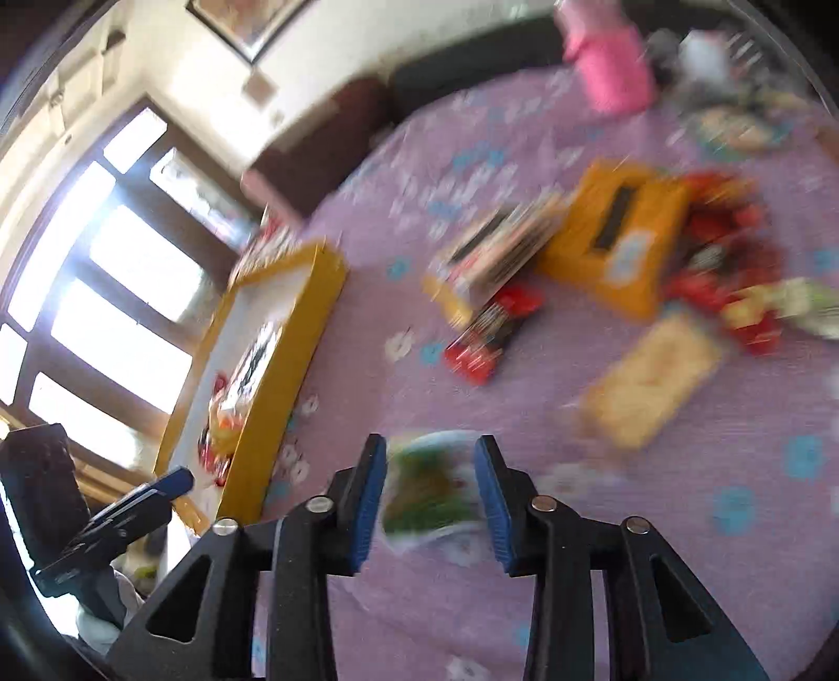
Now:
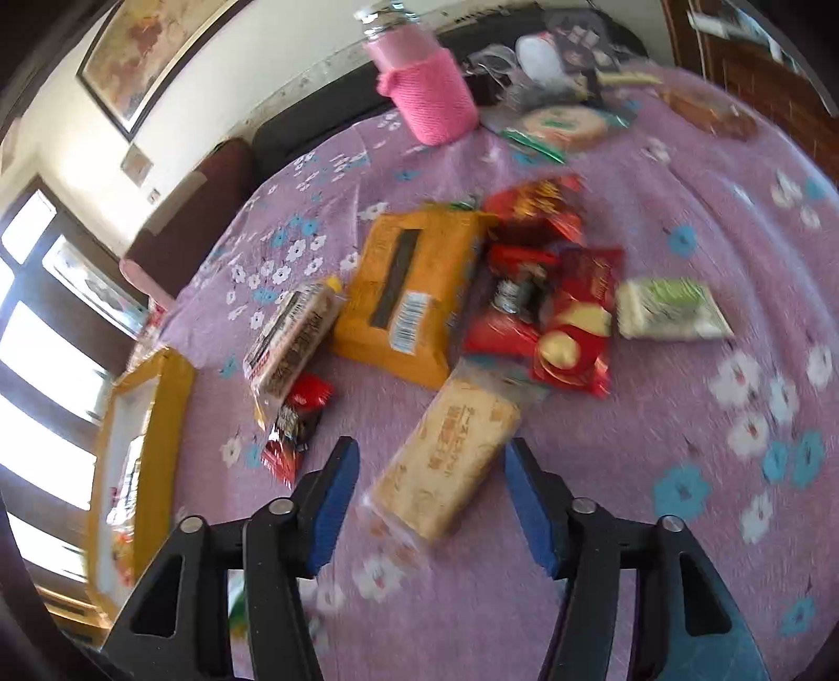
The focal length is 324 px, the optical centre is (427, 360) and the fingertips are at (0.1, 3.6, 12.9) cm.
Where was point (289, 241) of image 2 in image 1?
[474, 164]
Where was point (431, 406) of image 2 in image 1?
[644, 336]
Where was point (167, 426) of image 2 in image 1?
[313, 317]
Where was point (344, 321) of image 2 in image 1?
[561, 242]
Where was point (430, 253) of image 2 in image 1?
[649, 205]
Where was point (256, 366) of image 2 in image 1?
[461, 265]
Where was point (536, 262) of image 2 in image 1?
[726, 240]
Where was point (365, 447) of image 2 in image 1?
[570, 360]
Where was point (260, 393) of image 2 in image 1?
[468, 288]
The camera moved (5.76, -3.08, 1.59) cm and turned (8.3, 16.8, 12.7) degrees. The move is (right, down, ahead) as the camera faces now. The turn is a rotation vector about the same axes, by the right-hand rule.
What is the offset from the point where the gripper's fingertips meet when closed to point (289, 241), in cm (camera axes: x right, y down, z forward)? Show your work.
Match in image 1: (474, 164)
Lens distortion: too large to triangulate
Estimated depth: about 28.6 cm
Right of the camera: about -13.9 cm
Down from the camera: about -11.8 cm
Offset = (right, down, depth) - fingertips = (-13.9, -11.8, 28.6) - (0.1, 3.6, 12.9) = (-14.0, -15.4, 15.7) cm
Would the fingertips close on that exact spot? no
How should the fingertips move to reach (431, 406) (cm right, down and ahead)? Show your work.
Match in image 1: (644, 336)
Lens distortion: too large to triangulate
Estimated depth: about 12.9 cm
Right of the camera = (x - centre x) * depth / focal length = (431 - 427) * 12.9 / 324 = 0.2 cm
Down from the camera = (y - centre y) * depth / focal length = (406 - 360) * 12.9 / 324 = 1.8 cm
Offset = (right, down, depth) - fingertips = (0.2, 1.8, 12.9) - (0.1, 3.6, 12.9) = (0.1, -1.8, 0.0) cm
Would the fingertips close on that exact spot? maybe
